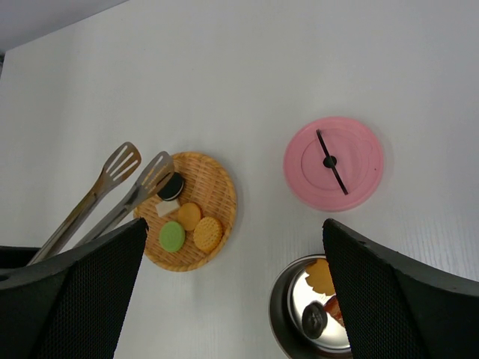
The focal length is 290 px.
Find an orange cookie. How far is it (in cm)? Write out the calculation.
Location: (208, 231)
Opposite edges: (208, 217), (208, 252)
Size in the image = 252 - 217 = 35 px
True size ~ 4.8 cm
Distance = focal length * true size / size in the image = 290 * 4.8 / 35 = 39.8 cm
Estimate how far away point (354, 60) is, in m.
0.402
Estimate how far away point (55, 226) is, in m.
0.566
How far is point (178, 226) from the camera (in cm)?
42.9
